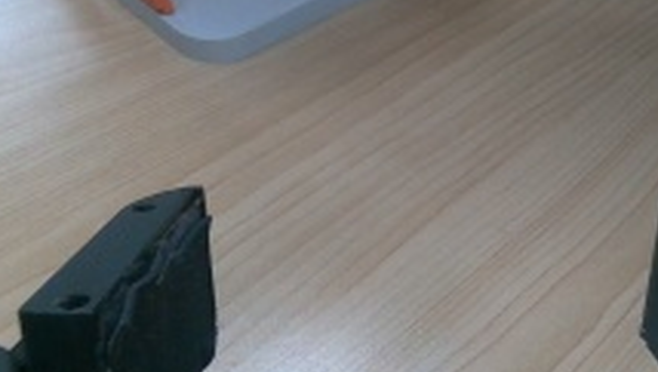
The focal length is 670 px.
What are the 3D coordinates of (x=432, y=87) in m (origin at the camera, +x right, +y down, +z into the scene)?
(0.044, -0.041, 0.286)

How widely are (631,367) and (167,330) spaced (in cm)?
16.7

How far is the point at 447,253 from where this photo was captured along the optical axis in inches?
9.06

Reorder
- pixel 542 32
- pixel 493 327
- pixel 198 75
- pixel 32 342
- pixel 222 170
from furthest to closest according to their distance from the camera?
pixel 542 32 → pixel 198 75 → pixel 222 170 → pixel 493 327 → pixel 32 342

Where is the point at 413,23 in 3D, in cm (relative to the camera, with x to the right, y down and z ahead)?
(4.0, -7.5, 31.6)

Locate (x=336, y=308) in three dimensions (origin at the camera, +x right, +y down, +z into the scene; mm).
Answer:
(3, 40, 216)

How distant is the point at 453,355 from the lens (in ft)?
0.67

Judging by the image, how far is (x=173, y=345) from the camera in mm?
91

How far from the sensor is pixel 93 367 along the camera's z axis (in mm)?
74

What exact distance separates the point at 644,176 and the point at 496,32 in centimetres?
10.0

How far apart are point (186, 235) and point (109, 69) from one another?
213 mm

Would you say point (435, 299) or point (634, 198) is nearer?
point (435, 299)

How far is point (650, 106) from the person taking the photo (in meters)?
0.28

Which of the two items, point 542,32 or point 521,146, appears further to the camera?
point 542,32

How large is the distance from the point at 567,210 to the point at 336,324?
0.325ft

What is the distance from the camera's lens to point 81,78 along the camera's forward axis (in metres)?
0.29

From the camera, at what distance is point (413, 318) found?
21.3cm

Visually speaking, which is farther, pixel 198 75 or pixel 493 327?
pixel 198 75

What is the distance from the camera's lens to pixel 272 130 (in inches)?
10.57

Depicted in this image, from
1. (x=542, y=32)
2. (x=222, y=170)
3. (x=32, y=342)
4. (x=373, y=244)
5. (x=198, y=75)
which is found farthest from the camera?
(x=542, y=32)

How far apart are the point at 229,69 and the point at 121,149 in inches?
2.32

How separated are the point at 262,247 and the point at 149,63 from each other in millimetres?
108

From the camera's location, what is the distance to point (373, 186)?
0.820 ft
